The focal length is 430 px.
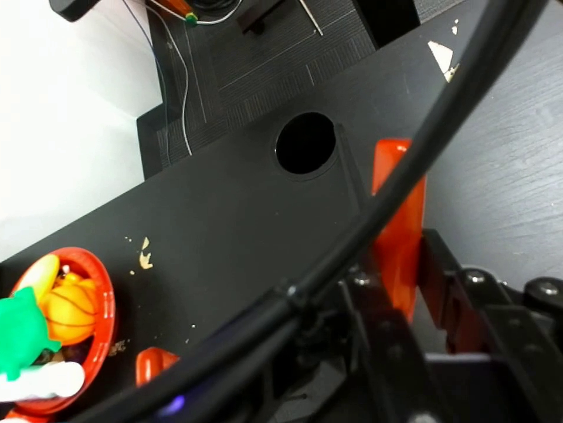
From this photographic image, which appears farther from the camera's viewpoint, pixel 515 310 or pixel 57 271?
pixel 57 271

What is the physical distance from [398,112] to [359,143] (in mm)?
49

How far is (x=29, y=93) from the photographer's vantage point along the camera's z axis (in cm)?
117.7

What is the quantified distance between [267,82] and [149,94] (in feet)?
1.477

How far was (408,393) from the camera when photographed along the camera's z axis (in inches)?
2.91

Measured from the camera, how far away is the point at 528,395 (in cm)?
7.2

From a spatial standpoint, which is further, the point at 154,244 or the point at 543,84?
the point at 154,244

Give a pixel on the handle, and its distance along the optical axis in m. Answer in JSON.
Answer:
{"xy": [402, 259], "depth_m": 0.158}

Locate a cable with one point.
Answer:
(434,147)

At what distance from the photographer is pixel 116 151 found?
1441mm

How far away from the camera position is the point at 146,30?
67.16 inches

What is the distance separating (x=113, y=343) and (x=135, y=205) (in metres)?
0.167

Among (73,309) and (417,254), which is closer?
(417,254)

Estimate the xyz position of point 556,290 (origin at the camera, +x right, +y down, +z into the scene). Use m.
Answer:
(0.075, 0.022, 0.112)

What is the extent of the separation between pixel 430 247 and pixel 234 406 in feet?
0.296

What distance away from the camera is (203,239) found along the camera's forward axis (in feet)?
1.624

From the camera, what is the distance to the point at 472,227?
36.1cm

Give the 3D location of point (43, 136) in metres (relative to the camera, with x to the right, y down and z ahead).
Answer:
(-0.620, -0.197, 1.177)

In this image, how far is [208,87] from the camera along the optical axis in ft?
5.211
